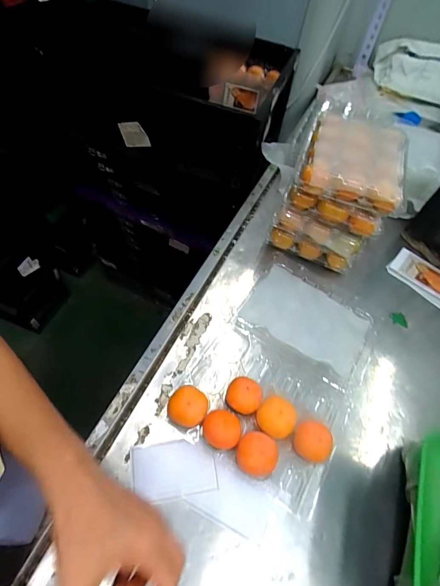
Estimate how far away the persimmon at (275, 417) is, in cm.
44.5
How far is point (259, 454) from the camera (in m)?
0.399
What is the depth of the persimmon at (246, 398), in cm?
45.7
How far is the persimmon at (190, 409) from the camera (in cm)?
44.4
